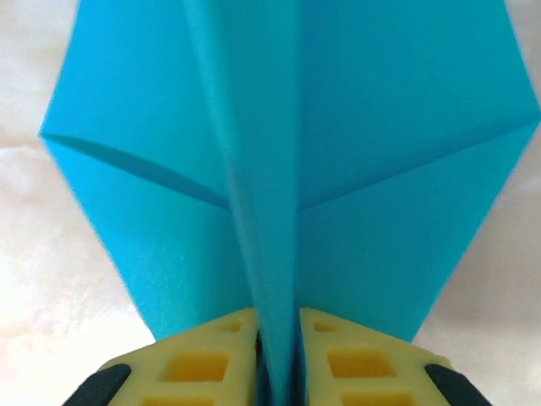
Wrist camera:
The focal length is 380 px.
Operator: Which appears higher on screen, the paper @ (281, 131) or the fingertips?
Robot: The paper @ (281, 131)
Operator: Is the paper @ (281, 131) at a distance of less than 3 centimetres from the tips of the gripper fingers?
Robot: No
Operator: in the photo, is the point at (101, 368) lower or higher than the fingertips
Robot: Lower
